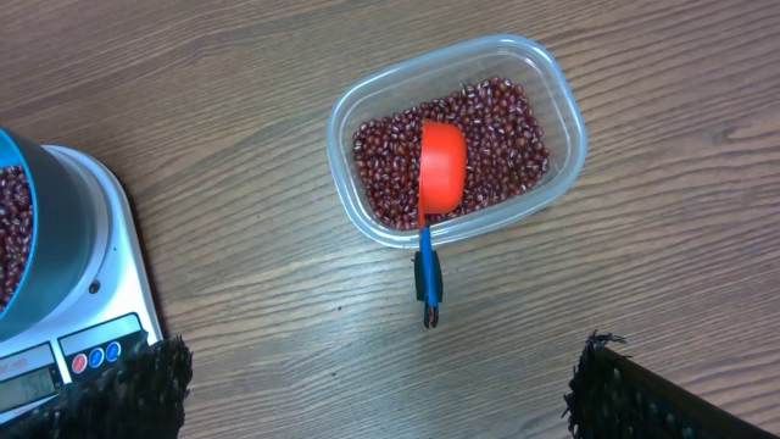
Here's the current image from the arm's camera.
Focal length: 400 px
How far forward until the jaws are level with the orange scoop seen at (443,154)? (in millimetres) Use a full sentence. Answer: Depth-wise, along the approach, the orange scoop seen at (443,154) lies in front of the fingers by 173 mm.
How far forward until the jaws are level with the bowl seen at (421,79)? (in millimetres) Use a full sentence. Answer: Depth-wise, along the approach, the bowl seen at (421,79) lies in front of the fingers by 214 mm.
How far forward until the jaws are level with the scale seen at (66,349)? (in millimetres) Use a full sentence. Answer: Depth-wise, along the approach, the scale seen at (66,349) lies in front of the fingers by 162 mm.
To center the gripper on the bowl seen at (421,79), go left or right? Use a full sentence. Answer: Relative to the gripper, the bowl seen at (421,79) is on the right.
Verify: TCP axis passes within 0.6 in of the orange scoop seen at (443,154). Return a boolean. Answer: False
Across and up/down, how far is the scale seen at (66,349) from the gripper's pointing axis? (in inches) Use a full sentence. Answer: To center the scale seen at (66,349) on the tool axis, the gripper moves 9.9 in left and 5.9 in down.
